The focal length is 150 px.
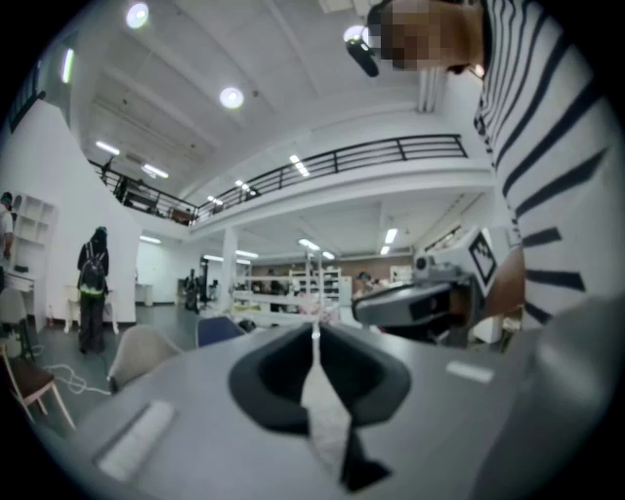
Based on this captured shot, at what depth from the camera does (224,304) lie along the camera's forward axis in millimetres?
2741

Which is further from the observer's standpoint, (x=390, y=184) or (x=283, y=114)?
(x=283, y=114)

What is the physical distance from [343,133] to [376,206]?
1.912 m

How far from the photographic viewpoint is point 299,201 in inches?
95.76

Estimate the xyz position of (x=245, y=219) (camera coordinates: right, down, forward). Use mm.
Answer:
(-1389, -631, 2864)

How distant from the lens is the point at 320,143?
306.0 cm

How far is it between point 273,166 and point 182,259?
497.8 cm

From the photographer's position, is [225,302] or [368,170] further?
[225,302]

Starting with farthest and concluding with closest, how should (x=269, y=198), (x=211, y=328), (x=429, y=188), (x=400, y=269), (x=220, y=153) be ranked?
(x=400, y=269), (x=220, y=153), (x=269, y=198), (x=429, y=188), (x=211, y=328)

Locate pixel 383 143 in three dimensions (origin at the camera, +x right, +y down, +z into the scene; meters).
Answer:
(1.288, -1.954, 2.203)

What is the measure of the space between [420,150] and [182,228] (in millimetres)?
6246

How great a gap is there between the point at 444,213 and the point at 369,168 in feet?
8.468

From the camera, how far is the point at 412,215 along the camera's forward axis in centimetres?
312.1

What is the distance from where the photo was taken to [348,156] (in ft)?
7.980

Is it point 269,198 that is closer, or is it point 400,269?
point 269,198

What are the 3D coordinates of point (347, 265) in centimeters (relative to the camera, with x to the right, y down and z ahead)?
(165.8, 75.0, 698.9)

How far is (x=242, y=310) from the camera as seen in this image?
3.178 meters

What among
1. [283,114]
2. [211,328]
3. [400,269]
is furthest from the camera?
[400,269]

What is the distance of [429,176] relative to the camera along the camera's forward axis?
171.7 centimetres

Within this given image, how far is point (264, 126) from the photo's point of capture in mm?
3554

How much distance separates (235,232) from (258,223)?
28.29 inches

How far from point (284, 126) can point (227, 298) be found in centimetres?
452.9

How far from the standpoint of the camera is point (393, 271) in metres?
6.229
